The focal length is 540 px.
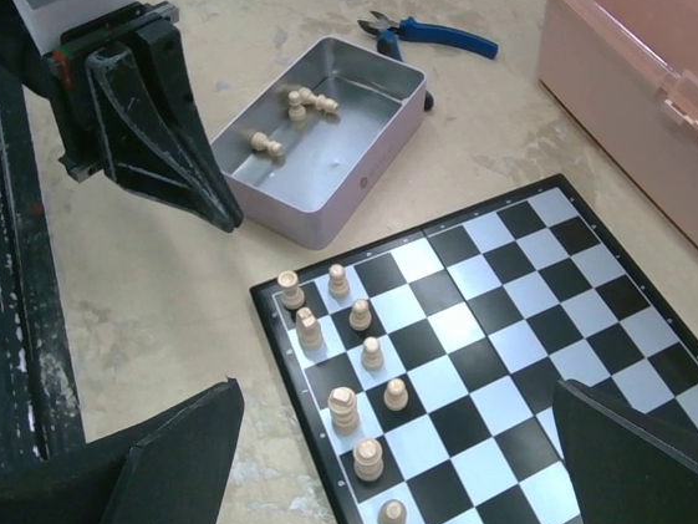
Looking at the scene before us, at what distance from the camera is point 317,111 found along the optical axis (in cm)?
53.2

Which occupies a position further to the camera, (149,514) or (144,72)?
(144,72)

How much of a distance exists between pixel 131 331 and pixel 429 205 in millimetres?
258

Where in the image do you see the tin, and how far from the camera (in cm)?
(355, 169), 43.3 cm

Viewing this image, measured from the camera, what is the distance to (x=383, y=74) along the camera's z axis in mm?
516

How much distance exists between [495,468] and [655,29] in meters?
0.34

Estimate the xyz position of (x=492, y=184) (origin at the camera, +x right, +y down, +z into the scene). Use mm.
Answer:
(130, -70, 479)

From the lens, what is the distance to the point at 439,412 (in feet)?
1.17

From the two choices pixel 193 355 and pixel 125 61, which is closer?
pixel 125 61

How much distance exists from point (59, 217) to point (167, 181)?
188 millimetres

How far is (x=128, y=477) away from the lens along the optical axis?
88 millimetres

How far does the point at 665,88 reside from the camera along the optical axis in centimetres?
37.9

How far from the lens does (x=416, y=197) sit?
475mm

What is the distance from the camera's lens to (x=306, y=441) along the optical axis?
0.35 meters

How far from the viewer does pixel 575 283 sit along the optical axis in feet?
1.32

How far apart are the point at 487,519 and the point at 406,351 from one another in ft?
0.39

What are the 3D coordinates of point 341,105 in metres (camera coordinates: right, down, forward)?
(-0.006, -0.156, 0.538)

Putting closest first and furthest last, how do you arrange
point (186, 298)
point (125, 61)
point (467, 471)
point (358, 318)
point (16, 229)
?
1. point (125, 61)
2. point (467, 471)
3. point (358, 318)
4. point (186, 298)
5. point (16, 229)
